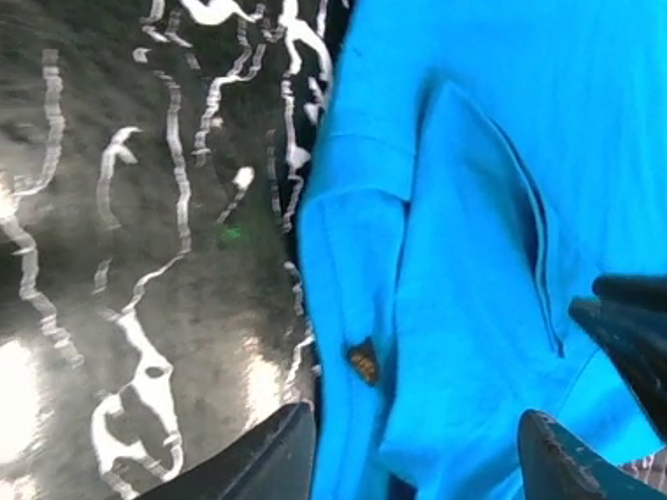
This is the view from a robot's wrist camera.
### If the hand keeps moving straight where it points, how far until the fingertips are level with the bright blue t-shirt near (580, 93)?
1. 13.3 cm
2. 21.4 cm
2. 21.4 cm

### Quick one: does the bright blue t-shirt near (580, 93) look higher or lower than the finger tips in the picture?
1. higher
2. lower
1. higher

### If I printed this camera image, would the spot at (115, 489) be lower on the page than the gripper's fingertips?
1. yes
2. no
1. yes

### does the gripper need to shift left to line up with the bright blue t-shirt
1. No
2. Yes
1. No

